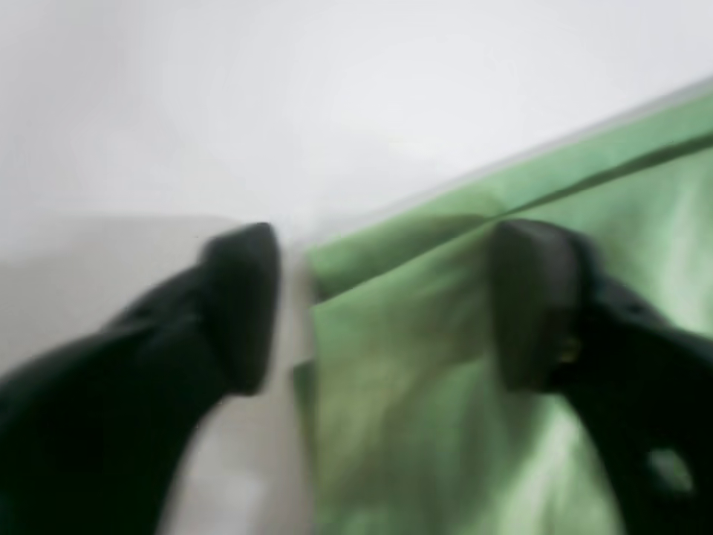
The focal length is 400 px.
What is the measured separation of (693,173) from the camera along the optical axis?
9.4cm

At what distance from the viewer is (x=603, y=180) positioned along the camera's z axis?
101mm

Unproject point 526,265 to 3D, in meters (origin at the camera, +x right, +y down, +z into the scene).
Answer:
(0.036, 0.000, 0.082)

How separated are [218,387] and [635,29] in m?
0.14

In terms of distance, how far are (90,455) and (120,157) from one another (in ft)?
0.30

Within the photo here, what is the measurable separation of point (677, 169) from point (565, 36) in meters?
0.05

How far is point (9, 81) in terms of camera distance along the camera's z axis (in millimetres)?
132

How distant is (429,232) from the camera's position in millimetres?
111

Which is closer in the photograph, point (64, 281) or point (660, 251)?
point (660, 251)

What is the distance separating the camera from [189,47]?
121mm

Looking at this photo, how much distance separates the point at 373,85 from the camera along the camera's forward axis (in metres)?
0.11

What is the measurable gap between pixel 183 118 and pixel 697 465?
141mm

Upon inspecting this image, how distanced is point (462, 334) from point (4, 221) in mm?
143

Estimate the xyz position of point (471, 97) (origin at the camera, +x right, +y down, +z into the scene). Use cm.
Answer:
(3.1, -4.6, 10.8)

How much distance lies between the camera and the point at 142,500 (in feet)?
0.23

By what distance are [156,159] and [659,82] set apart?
0.466ft

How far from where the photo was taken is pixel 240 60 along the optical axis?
0.12m

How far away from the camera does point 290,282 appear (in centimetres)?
12.0

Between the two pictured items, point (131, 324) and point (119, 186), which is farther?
point (119, 186)

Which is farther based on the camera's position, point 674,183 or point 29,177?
point 29,177

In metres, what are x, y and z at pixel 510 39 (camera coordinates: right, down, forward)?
(0.042, -0.062, 0.106)
